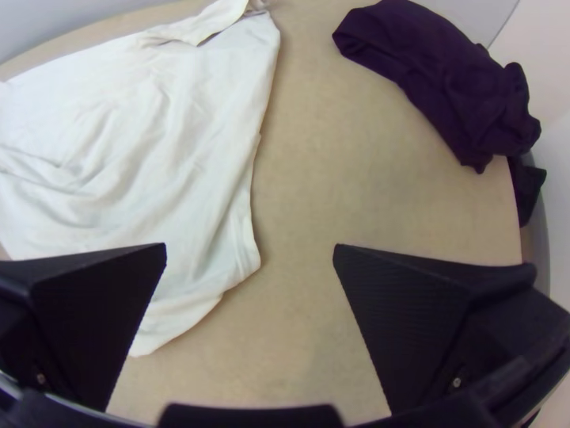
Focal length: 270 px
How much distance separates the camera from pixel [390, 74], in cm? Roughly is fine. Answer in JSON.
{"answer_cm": 29}
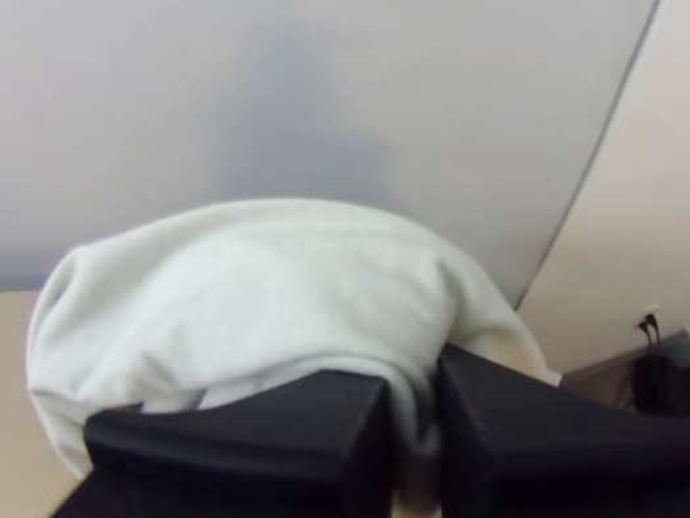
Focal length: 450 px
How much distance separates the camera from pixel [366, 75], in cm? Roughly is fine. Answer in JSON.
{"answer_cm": 40}
